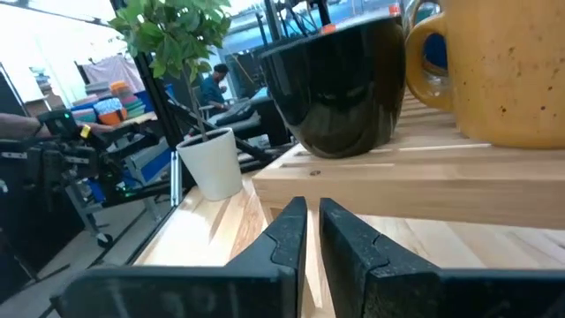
gripper to the yellow mug at pixel (507, 75): go left or go right? -> right
how far till the fingertips are even with the yellow mug at pixel (507, 75)
Give it in millimeters. -> roughly 67 mm
you need to point at the yellow mug at pixel (507, 75) - up or down in your camera picture? -> up
How far to the side of the end effector does the black mug at pixel (340, 84) lie in millimeters? -> 24 mm right
What's the image-vertical offset of the black mug at pixel (340, 84) from the gripper's line in the wrist camera in millimeters? -> 37 mm up
How far into the scene is the black mug at pixel (340, 84), counting from the camera in millimeters? -> roughly 191 mm
